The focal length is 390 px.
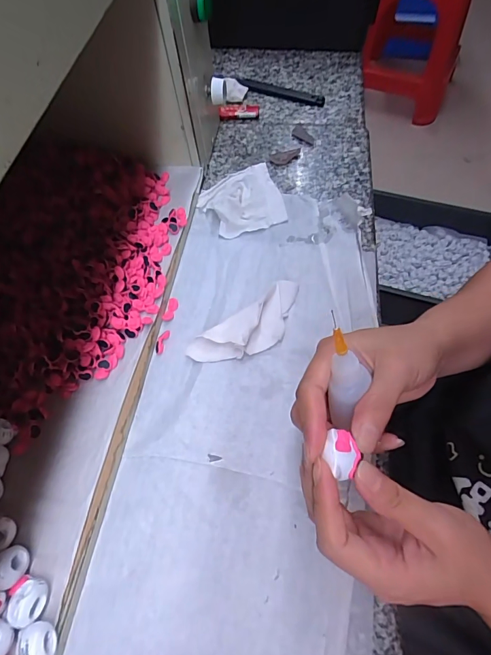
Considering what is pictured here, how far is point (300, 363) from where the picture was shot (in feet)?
1.121

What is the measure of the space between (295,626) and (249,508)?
76 millimetres

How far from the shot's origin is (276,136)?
493mm

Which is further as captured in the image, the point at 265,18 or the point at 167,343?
the point at 265,18

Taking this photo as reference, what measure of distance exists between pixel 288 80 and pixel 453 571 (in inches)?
23.74

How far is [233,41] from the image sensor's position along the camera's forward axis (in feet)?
1.914

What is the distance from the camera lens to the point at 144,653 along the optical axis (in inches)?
9.88

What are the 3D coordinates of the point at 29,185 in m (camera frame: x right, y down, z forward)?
(-0.227, -0.149, 0.409)

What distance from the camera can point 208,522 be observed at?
28.5 centimetres

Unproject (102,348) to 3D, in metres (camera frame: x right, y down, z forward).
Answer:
(-0.123, 0.018, 0.335)

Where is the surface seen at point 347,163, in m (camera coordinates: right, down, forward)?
(0.121, -0.195, 0.463)

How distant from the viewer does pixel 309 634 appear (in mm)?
250

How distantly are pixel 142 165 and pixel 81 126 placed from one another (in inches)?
2.86

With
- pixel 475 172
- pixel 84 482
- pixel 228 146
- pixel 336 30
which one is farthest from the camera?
pixel 475 172

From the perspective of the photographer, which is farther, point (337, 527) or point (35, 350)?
point (35, 350)

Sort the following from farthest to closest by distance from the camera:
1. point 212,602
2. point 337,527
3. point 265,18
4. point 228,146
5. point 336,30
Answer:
point 336,30 > point 265,18 > point 228,146 > point 212,602 > point 337,527

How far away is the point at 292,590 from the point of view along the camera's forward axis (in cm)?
26.2

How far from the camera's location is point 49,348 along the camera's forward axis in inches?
12.83

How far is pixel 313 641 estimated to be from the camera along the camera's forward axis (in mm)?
248

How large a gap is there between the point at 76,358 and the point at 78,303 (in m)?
0.051

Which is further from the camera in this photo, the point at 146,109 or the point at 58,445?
the point at 146,109

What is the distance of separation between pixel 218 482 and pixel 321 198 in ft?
1.038

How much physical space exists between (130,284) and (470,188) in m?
1.984
